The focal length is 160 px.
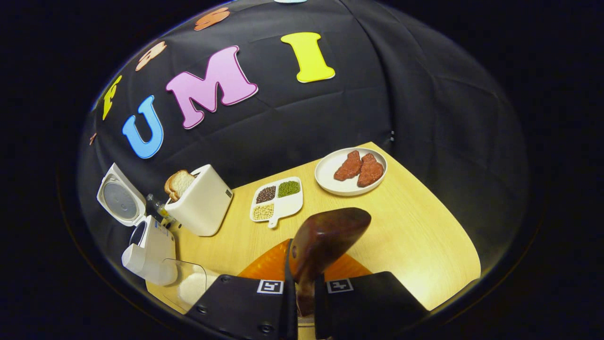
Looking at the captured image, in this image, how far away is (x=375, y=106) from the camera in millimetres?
590

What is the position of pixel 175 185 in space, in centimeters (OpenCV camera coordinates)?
(-35.5, 3.6, 31.3)

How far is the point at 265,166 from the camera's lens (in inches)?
25.46

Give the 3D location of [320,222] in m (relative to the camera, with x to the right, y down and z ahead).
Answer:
(0.008, 0.023, 0.062)

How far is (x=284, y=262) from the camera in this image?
0.310ft

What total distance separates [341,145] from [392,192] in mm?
428

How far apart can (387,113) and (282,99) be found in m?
0.516

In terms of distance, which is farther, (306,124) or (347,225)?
(306,124)

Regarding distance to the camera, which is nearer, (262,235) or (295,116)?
(262,235)

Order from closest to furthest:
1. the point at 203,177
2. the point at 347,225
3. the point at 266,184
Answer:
1. the point at 347,225
2. the point at 203,177
3. the point at 266,184

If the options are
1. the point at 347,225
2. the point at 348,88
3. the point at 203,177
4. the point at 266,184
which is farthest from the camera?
the point at 348,88

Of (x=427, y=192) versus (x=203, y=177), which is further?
(x=203, y=177)

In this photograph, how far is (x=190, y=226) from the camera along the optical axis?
330 mm

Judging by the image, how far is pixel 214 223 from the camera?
37.0 cm

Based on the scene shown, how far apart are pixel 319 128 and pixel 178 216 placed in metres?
0.628

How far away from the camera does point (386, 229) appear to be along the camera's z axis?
227 mm

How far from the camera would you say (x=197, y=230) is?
340 mm

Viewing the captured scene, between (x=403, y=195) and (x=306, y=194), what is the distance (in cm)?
24.0

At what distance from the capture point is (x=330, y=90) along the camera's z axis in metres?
0.523

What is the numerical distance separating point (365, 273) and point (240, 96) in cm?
62.9

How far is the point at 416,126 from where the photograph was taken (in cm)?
53.3

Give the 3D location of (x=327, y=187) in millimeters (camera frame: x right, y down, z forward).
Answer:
(62, 38, 378)

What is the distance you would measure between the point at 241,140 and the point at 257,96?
0.688ft
